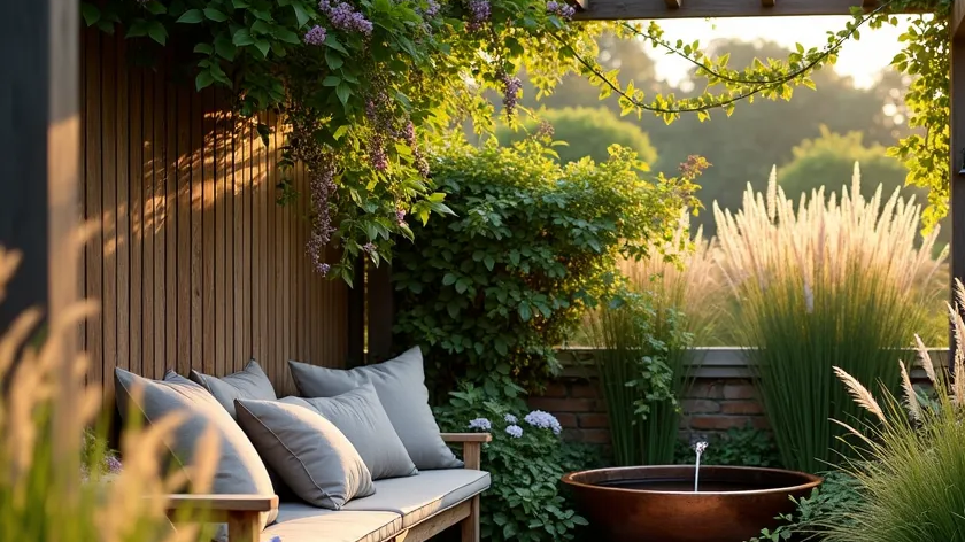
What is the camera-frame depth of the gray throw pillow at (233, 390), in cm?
420.7
